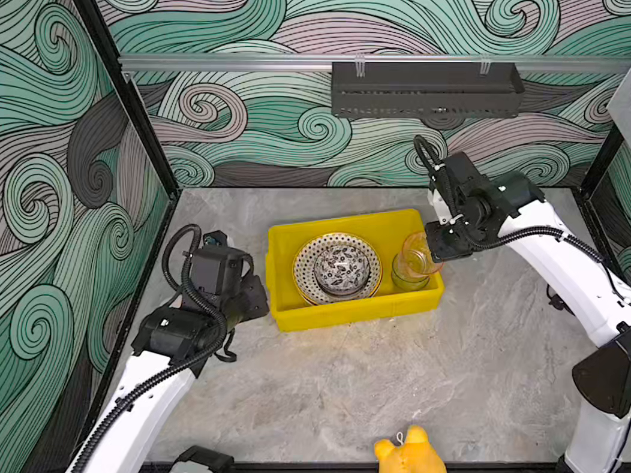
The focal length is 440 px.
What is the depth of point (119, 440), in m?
0.426
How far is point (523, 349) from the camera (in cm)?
93.0
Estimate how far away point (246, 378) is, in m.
0.890
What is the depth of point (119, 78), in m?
0.979
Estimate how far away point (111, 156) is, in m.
0.984
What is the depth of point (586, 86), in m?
1.040
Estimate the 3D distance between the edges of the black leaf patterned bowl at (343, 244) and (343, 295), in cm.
10.9
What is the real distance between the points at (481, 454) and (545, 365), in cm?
23.3
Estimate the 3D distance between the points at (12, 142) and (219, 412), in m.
0.593
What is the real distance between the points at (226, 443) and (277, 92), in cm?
76.6
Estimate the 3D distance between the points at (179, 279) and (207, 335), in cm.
59.8
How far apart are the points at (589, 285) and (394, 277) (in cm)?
45.3
